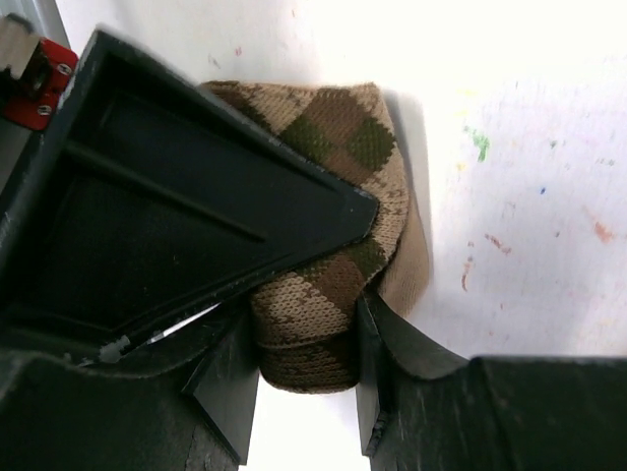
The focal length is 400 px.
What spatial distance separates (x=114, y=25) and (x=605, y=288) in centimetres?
21.9

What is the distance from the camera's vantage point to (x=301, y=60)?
134 millimetres

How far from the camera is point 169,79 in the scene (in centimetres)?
8.1

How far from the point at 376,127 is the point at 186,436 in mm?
86

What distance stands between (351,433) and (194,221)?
168 millimetres

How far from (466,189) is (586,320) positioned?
5.2cm

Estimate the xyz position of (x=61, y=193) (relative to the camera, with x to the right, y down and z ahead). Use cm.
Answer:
(-5.0, -0.8, 8.0)

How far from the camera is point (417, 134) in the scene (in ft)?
0.399

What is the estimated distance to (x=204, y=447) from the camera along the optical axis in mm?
75

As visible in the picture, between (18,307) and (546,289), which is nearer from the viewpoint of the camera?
(18,307)

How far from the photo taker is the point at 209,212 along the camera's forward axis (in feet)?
0.316

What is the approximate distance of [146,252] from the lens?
0.306ft

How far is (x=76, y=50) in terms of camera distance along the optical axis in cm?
21.0

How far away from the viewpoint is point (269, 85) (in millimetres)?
108

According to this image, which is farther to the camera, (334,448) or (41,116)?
(334,448)

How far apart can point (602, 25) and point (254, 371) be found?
0.407 ft

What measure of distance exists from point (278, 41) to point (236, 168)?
2.47 inches

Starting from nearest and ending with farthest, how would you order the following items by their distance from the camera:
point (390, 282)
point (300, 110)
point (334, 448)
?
point (300, 110), point (390, 282), point (334, 448)

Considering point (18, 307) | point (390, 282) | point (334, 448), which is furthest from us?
point (334, 448)

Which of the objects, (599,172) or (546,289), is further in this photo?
(546,289)

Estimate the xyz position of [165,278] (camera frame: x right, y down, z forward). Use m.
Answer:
(-0.035, 0.010, 0.096)

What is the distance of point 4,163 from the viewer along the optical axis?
88 millimetres

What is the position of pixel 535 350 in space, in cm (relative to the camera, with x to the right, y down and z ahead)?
(7.3, 3.8, 12.9)
